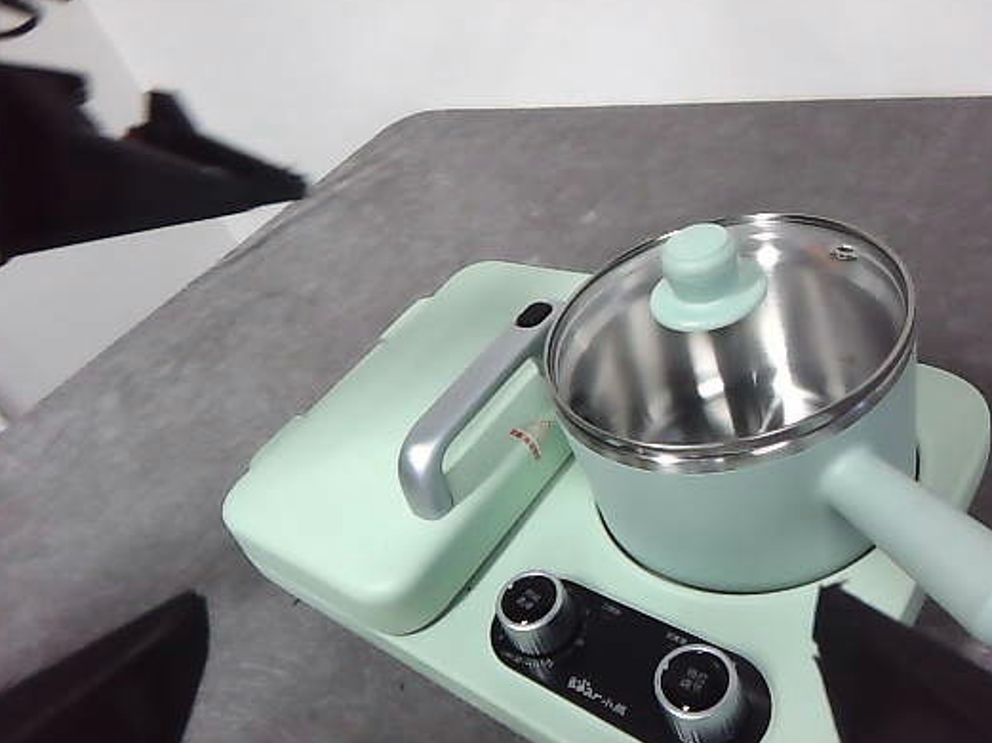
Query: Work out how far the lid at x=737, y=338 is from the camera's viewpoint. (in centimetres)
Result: Estimated at 36.0 cm.
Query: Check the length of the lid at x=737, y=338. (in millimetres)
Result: It's about 153 mm long.
